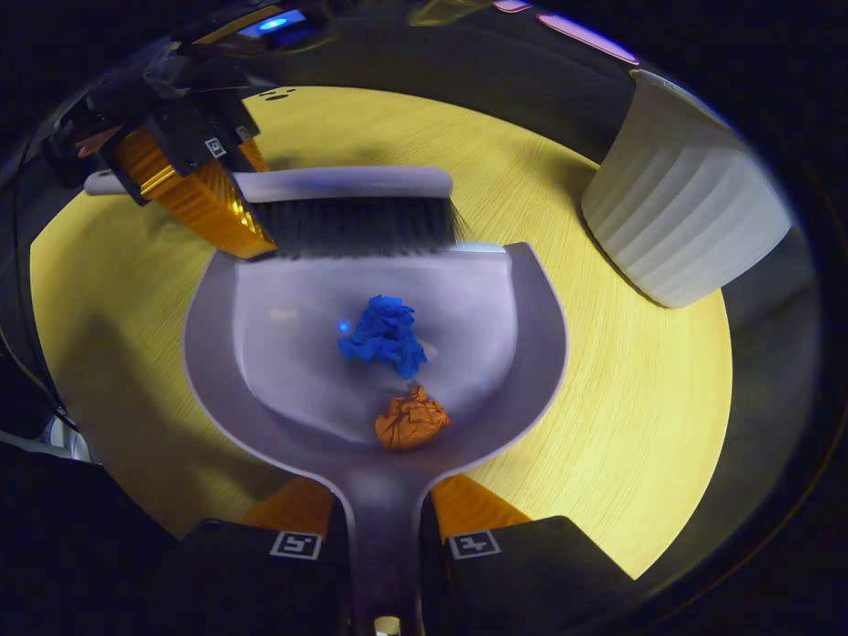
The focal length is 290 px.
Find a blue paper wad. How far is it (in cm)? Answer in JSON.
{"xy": [382, 335], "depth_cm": 16.4}
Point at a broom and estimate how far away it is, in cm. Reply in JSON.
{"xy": [353, 205], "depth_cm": 15.3}
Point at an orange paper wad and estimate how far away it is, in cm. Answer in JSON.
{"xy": [412, 418], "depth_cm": 14.5}
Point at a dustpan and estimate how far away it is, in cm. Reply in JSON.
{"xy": [526, 364], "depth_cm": 14.4}
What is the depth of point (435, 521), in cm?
8.2
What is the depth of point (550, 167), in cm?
27.0
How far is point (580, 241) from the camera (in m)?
0.218
